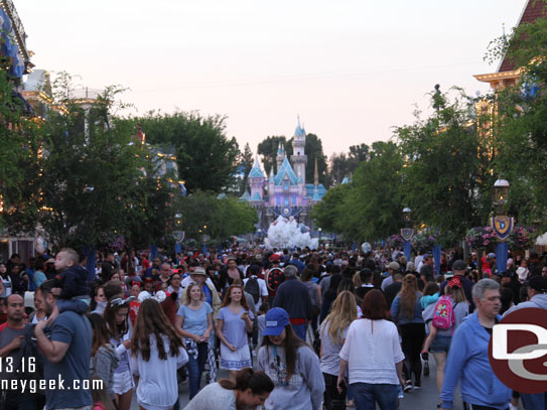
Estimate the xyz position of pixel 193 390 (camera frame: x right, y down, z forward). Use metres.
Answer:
(-0.94, 2.19, 11.47)

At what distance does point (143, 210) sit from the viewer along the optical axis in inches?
1394

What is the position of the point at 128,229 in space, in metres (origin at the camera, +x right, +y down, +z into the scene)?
(-5.36, 0.89, 35.90)

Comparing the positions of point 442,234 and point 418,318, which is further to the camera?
point 442,234

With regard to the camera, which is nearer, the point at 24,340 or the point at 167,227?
the point at 24,340

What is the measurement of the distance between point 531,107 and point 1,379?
628 inches

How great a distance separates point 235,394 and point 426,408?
657 cm

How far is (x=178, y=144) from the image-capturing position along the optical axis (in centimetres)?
7085

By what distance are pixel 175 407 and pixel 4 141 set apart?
1166 cm

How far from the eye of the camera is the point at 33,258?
2465cm

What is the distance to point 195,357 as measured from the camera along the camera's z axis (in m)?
12.0

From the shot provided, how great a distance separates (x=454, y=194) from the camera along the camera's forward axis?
3484 centimetres

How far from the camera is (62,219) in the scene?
31.2 meters

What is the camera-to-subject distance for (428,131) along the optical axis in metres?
35.4

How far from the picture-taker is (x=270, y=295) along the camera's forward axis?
1959 centimetres

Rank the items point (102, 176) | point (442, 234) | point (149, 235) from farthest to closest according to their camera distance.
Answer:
point (149, 235) → point (442, 234) → point (102, 176)

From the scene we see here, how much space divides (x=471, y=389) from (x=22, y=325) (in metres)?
4.50

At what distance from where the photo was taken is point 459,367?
657 centimetres

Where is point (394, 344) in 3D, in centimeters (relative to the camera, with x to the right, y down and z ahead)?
(105, 120, 841)

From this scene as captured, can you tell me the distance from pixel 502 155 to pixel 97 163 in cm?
1260

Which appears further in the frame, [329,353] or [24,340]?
[329,353]

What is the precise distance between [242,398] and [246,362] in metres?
5.72

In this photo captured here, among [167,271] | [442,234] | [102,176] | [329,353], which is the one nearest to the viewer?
[329,353]
